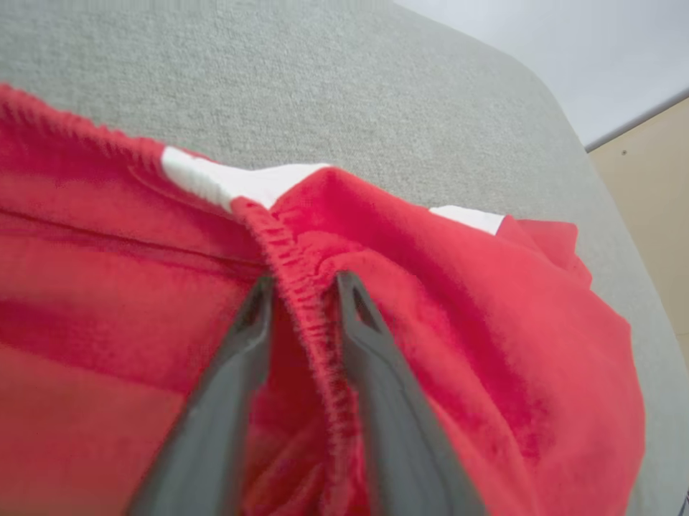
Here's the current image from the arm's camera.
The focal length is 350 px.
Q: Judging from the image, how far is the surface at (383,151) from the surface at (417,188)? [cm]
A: The straight-line distance between the surface at (383,151) and the surface at (417,188) is 2.5 cm.
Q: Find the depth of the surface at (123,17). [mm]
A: From the viewpoint of this photo, the surface at (123,17) is 114 mm away.
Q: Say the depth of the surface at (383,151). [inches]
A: In this image, the depth of the surface at (383,151) is roughly 7.0 in.
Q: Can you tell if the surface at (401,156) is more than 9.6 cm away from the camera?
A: Yes
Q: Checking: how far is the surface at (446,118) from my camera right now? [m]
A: The surface at (446,118) lies at roughly 0.239 m from the camera.
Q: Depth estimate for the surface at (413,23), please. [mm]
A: The surface at (413,23) sits 286 mm from the camera.
